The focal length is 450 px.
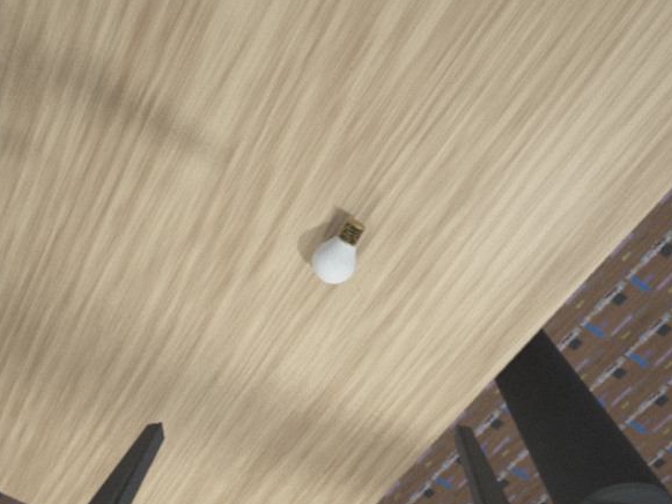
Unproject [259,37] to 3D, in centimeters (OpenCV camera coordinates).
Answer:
(-4.6, -12.9, 27.2)

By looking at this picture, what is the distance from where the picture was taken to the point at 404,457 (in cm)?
37.5

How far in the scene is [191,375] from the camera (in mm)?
357

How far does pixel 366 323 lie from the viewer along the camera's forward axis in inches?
13.16

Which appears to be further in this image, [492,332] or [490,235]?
[492,332]

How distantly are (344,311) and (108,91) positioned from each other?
0.213 m

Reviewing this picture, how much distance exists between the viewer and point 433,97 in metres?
0.279

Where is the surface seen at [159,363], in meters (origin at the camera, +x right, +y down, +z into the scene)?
(-0.138, 0.087, 0.354)

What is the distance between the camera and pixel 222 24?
271 millimetres

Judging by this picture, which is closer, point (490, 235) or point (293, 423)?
point (490, 235)

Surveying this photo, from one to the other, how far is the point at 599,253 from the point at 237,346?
0.883 feet

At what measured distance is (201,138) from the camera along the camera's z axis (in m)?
0.294

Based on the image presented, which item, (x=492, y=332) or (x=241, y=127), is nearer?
(x=241, y=127)

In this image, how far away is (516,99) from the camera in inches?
10.92

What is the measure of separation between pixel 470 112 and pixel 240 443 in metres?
0.312

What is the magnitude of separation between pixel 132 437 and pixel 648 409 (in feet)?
4.586

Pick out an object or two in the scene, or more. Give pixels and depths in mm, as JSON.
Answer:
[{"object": "bulb", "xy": [338, 253], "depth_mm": 290}]

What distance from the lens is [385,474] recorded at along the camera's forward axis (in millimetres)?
382
